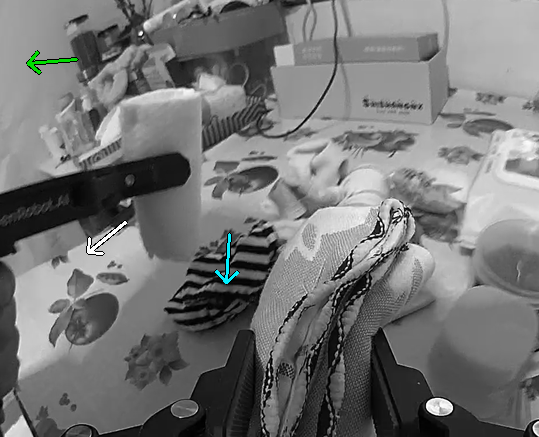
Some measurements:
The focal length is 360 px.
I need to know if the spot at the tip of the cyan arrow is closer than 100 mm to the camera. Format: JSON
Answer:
{"estimate": false}
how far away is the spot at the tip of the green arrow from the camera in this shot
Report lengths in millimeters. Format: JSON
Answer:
{"estimate_mm": 862}
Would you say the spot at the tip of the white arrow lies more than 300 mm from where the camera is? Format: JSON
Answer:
{"estimate": true}
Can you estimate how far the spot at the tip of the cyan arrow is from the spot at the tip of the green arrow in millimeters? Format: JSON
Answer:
{"estimate_mm": 1109}
